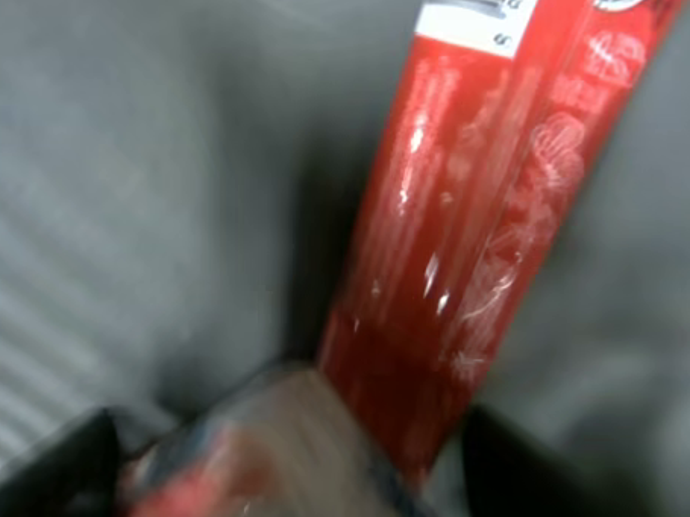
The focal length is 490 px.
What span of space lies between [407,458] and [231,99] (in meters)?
0.07

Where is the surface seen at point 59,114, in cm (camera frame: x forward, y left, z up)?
(8.7, 5.4, 2.7)

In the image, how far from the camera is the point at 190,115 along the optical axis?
89 mm

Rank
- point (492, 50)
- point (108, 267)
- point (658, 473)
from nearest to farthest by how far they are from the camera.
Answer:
point (492, 50) < point (108, 267) < point (658, 473)

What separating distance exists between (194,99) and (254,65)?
0.041ft

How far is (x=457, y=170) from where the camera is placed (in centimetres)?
7.8

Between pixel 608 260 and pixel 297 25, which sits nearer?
pixel 297 25

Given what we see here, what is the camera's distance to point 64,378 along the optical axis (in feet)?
0.38

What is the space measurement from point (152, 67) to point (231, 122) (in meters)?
0.02

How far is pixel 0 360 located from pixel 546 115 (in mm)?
128

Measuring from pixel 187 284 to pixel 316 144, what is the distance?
41mm

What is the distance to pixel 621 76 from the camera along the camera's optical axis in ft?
0.25

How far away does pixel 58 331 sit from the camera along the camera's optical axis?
0.11 metres

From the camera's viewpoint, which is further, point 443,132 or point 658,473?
point 658,473

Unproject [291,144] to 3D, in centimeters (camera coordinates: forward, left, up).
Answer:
(9.3, 1.0, 2.1)

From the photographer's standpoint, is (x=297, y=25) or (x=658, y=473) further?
(x=658, y=473)

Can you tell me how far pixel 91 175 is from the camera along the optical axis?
0.304 ft

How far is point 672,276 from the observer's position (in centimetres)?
12.1

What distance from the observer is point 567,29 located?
0.07m

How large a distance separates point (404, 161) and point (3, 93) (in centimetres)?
7.4

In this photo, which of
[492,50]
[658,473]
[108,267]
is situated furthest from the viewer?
[658,473]

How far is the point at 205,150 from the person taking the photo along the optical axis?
92 mm

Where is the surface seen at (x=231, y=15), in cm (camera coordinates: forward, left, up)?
(8.2, 2.0, 4.2)
